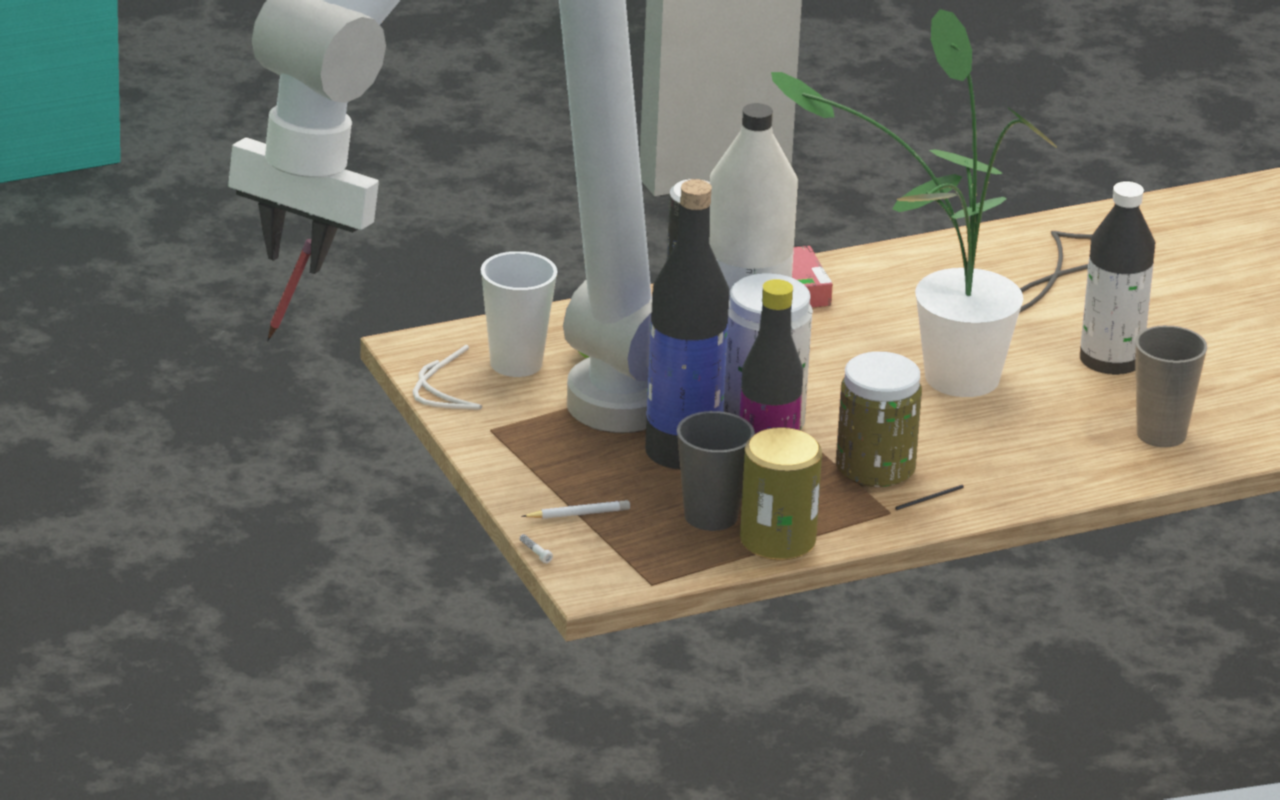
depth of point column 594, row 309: 4.95 m.
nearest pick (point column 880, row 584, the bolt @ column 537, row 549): The bolt @ column 537, row 549.
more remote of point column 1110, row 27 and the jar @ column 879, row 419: Point column 1110, row 27.
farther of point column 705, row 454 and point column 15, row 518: Point column 15, row 518.
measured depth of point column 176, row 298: 6.82 m.
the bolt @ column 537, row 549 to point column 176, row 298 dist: 2.11 m.
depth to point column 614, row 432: 4.99 m.
